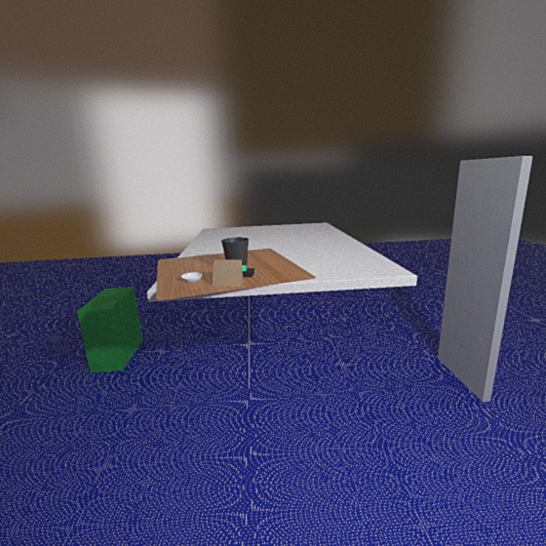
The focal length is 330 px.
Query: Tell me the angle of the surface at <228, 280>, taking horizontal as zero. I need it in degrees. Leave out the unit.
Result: 63
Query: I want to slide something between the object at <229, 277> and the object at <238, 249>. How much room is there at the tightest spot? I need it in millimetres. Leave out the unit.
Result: 97
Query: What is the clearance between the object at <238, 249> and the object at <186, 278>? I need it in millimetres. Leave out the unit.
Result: 96
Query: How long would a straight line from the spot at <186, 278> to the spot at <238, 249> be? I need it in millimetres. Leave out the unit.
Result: 175
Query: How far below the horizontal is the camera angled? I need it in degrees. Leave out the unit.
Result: 16
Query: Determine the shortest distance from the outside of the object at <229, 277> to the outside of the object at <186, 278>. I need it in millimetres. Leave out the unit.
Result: 49
